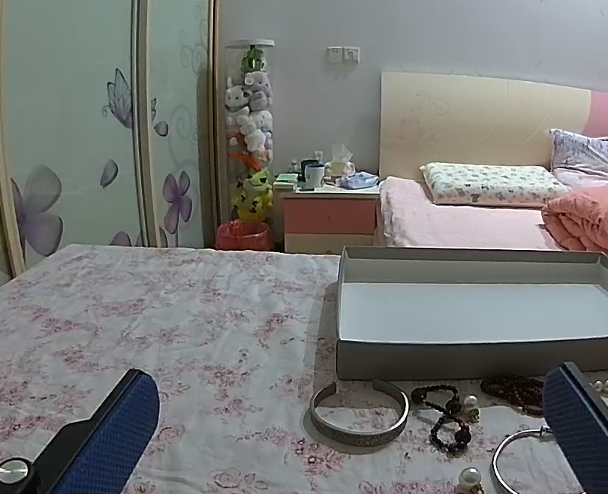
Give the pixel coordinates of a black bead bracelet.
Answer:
[446,414]

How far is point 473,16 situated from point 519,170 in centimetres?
86.1

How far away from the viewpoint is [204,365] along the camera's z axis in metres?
0.361

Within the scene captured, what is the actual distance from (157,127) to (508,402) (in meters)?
1.699

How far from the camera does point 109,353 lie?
371 mm

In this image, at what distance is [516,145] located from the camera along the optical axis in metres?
2.219

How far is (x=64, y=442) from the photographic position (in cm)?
7.7

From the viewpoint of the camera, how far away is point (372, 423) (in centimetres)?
29.3

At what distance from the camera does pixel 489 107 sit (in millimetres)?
2188

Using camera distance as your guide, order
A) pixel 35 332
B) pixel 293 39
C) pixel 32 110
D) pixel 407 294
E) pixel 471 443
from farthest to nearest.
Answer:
pixel 293 39
pixel 32 110
pixel 407 294
pixel 35 332
pixel 471 443

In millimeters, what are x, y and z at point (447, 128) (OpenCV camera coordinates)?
(731, -609, 2245)

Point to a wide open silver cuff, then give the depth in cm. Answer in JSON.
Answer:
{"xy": [359, 414], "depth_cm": 30.3}

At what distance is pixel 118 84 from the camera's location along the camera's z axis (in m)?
1.418

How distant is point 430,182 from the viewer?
205.5 cm

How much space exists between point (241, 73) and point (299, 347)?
2053 mm

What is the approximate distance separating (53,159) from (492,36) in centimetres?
214.4

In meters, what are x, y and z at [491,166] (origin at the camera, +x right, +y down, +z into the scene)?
(0.944, -0.410, 2.191)

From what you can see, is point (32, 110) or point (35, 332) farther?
point (32, 110)

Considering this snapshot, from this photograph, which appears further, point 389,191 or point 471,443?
point 389,191
